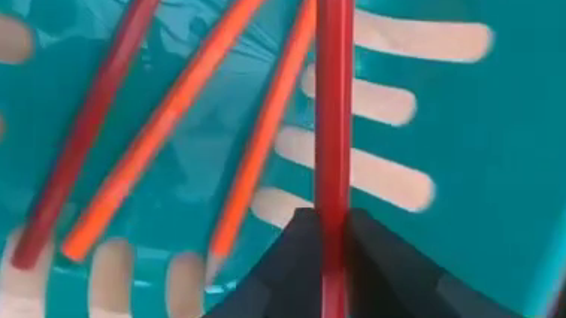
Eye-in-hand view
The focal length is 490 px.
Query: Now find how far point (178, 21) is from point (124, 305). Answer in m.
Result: My estimate is 0.109 meters.
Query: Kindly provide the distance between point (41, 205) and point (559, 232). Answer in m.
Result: Roughly 0.159 meters.
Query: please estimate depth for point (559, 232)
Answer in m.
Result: Depth: 0.130 meters.
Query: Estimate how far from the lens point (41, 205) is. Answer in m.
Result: Roughly 0.162 meters from the viewpoint.
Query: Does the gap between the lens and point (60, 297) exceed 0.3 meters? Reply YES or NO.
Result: NO
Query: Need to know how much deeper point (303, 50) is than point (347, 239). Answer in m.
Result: Something like 0.095 meters.
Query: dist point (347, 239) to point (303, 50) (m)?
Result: My estimate is 0.112 meters.
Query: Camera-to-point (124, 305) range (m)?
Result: Depth: 0.188 meters.
